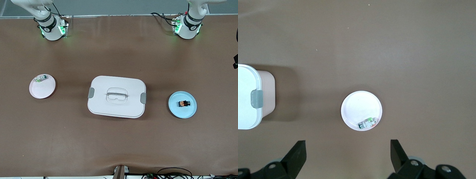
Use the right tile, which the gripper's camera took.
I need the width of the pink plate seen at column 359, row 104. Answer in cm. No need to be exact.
Maybe 19 cm.

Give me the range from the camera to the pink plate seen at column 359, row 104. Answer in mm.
The depth is 658 mm.

